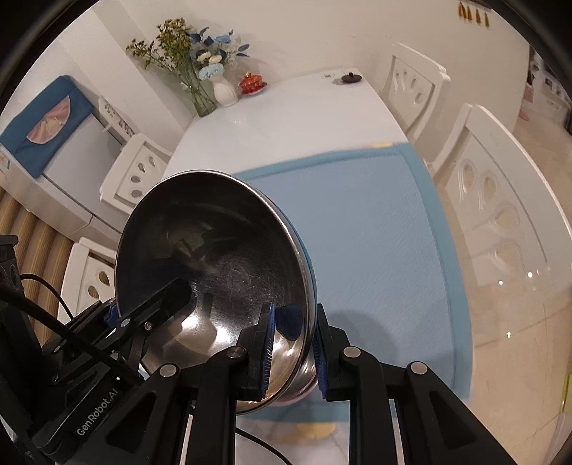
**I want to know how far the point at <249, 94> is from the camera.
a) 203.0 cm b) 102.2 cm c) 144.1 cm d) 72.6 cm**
d) 72.6 cm

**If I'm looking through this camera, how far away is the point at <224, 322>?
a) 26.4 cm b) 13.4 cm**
b) 13.4 cm

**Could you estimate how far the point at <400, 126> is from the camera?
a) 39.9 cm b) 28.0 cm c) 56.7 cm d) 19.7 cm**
c) 56.7 cm

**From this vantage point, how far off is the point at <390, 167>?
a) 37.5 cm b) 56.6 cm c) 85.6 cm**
a) 37.5 cm

